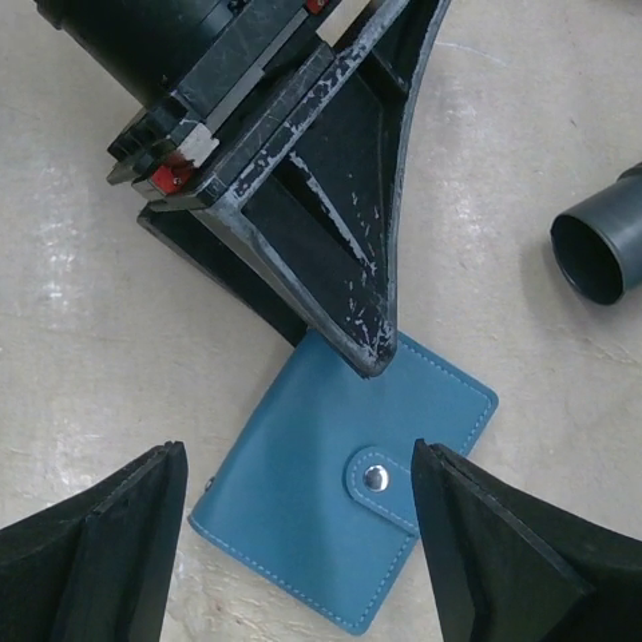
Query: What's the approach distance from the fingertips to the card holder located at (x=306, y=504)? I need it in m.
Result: 0.030
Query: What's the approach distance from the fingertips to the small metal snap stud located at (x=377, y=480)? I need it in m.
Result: 0.036
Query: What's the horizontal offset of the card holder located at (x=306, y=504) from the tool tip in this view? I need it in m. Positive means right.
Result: 0.003
